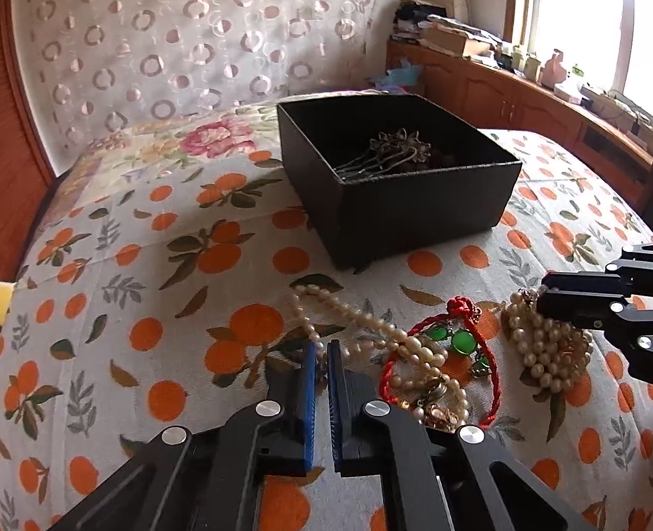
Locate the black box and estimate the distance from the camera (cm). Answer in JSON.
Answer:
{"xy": [400, 214], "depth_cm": 15.1}

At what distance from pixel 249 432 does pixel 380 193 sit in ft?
0.36

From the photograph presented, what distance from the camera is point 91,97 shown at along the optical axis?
49.09 inches

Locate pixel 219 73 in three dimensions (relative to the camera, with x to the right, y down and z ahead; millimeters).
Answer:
(-672, -1229, 1556)

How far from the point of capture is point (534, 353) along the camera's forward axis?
12.8 cm

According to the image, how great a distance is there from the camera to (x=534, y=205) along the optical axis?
0.726ft

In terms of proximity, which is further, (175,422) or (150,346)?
(150,346)

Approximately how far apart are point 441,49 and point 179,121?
1.52 metres

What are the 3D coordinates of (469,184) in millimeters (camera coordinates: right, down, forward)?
(79, -45, 151)

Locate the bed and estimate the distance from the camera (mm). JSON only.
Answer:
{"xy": [135, 234], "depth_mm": 194}

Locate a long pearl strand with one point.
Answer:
(366, 320)

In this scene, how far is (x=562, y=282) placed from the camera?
0.14 metres

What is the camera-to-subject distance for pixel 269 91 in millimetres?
1780

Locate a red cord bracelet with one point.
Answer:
[440, 362]

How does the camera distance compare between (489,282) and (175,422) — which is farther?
(489,282)

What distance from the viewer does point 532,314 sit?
137 mm

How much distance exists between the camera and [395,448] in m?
0.06

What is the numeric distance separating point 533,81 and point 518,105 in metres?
0.27

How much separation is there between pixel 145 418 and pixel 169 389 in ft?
0.07

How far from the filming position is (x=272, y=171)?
0.24 m

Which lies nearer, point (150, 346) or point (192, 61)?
point (150, 346)
